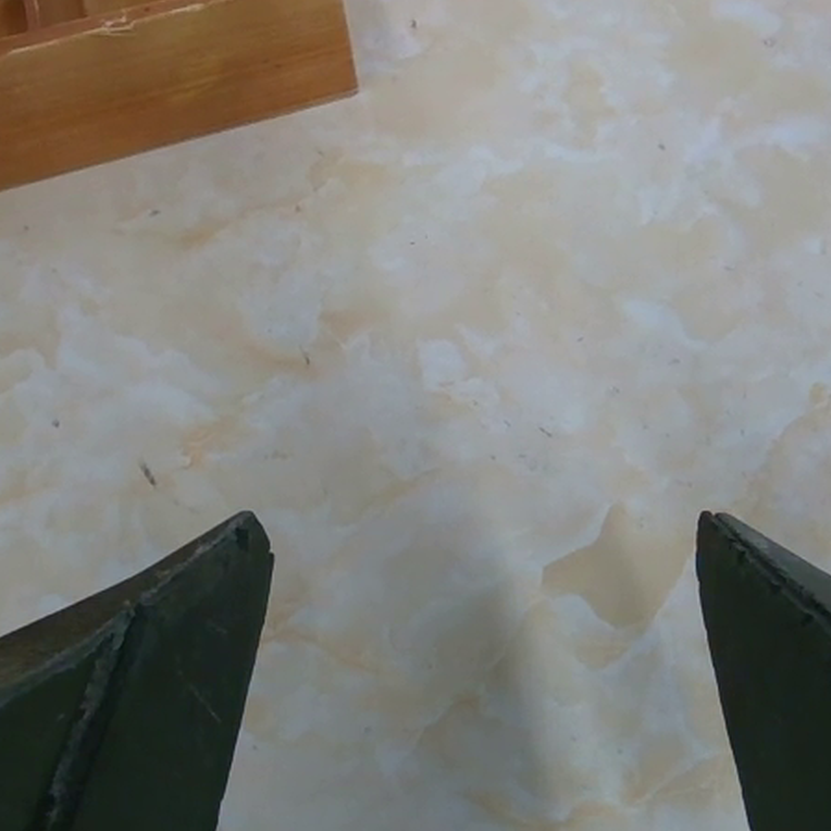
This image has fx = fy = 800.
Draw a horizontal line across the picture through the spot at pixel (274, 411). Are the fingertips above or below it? In the picture, the fingertips are below the spot at pixel (274, 411).
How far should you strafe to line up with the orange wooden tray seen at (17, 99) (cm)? Looks like 14.0cm to the left.
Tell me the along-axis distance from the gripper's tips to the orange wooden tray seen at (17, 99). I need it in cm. Close to 14.8cm.
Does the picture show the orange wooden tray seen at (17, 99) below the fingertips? No.
